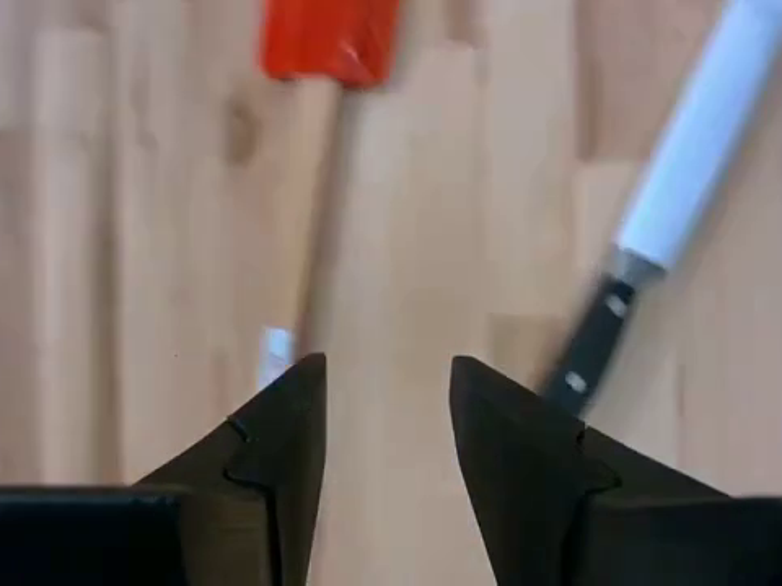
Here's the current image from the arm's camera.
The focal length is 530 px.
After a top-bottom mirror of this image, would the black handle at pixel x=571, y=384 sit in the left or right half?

right

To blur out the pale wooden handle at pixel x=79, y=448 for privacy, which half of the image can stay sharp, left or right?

right

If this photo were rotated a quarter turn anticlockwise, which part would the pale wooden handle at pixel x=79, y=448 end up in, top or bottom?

bottom

